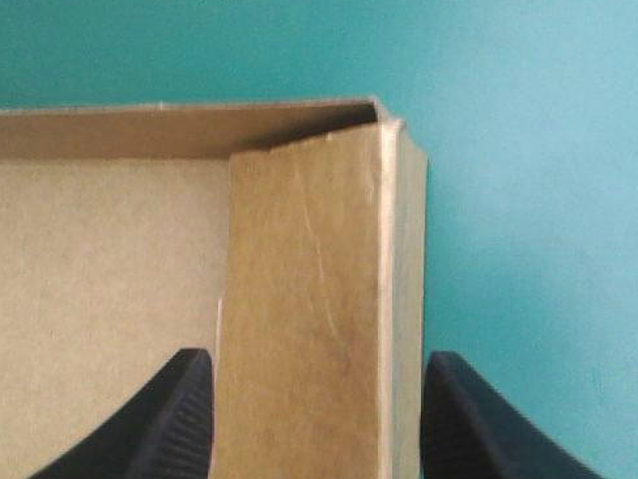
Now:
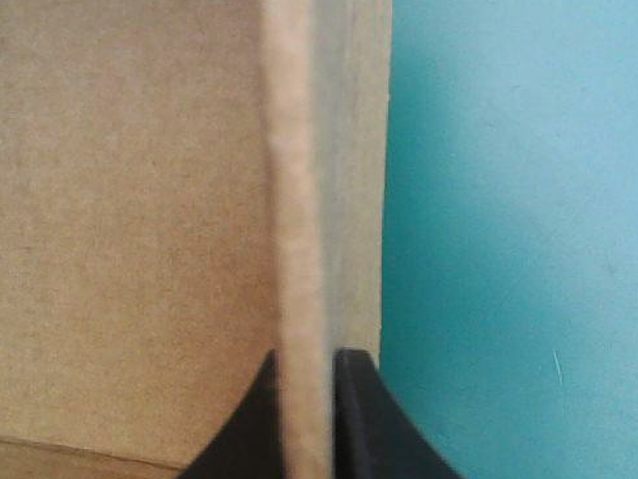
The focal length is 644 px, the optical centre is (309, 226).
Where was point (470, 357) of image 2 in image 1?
[509, 365]
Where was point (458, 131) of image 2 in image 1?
[515, 167]
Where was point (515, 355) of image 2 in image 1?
[551, 366]
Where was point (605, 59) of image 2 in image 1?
out of view
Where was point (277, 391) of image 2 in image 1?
on the gripper
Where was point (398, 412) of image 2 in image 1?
on the gripper
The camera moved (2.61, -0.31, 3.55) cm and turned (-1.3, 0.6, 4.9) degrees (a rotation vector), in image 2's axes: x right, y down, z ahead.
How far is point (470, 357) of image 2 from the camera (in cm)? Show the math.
Same point in image 1: (509, 365)
Lens distortion: small
With the camera's turn undone = (509, 365) rotated by (1.3, -0.6, -4.9) degrees = (511, 332)
Disparity in x = 511 − 470 = 41 px
Pixels from centre = 511 − 309 = 202 px
Depth = (focal length × move right − pixels from centre × move ahead) ÷ disparity = (644 × 2.61 − 202 × 3.55) ÷ 41 = (1680.84 − 717.1) ÷ 41 = 963.74 ÷ 41 = 23.5 cm
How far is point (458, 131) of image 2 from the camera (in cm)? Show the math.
Same point in image 1: (515, 167)
Lens distortion: small
With the camera's turn undone = (515, 167) rotated by (1.3, -0.6, -4.9) degrees = (502, 135)
Disparity in x = 502 − 458 = 44 px
Pixels from centre = 502 − 309 = 193 px
Depth = (focal length × move right − pixels from centre × move ahead) ÷ disparity = (644 × 2.61 − 193 × 3.55) ÷ 44 = (1680.84 − 685.15) ÷ 44 = 995.69 ÷ 44 = 22.6 cm
